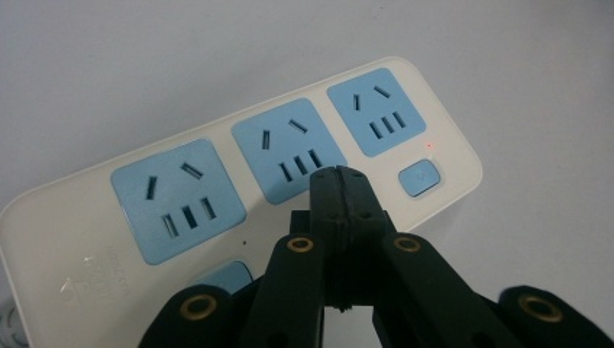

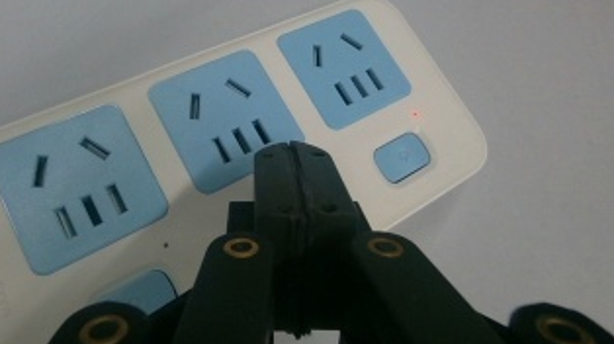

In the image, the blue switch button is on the right.
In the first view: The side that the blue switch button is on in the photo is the right.
